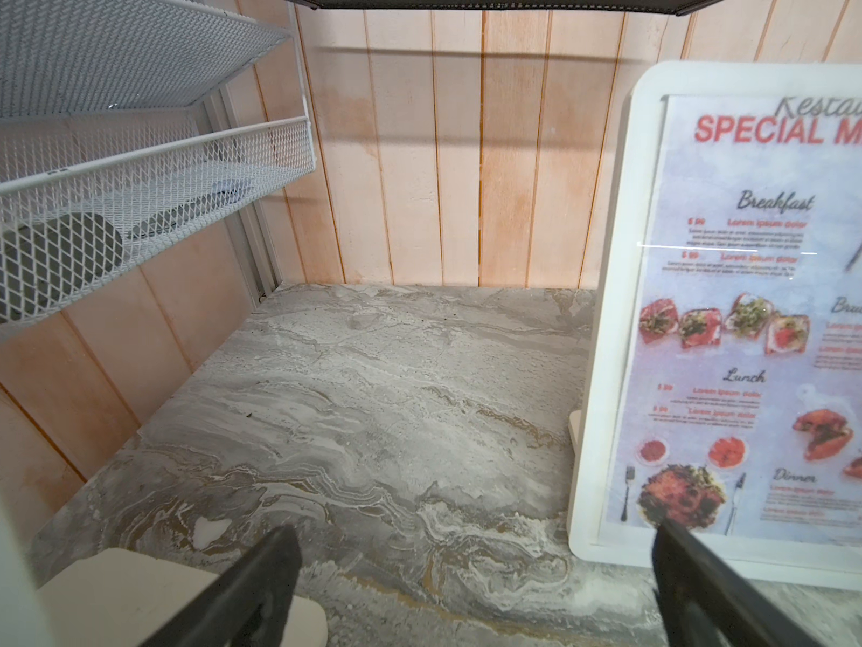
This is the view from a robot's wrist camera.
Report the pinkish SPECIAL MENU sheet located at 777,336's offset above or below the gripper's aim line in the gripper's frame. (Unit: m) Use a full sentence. Relative to where the jaws point in the wrist view, the pinkish SPECIAL MENU sheet located at 777,336 is 0.018 m up.
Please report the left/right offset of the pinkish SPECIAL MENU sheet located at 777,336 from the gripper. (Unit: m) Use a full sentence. The left-right offset of the pinkish SPECIAL MENU sheet located at 777,336 with respect to the end effector is 0.127 m right.
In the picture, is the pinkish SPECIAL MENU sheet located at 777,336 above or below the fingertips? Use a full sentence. The pinkish SPECIAL MENU sheet located at 777,336 appears above the fingertips in the picture.
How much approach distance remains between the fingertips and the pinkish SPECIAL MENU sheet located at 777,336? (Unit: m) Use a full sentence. Projected onto the approach axis, the distance from the fingertips to the pinkish SPECIAL MENU sheet located at 777,336 comes to 0.072 m.
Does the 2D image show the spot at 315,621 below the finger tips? Yes.
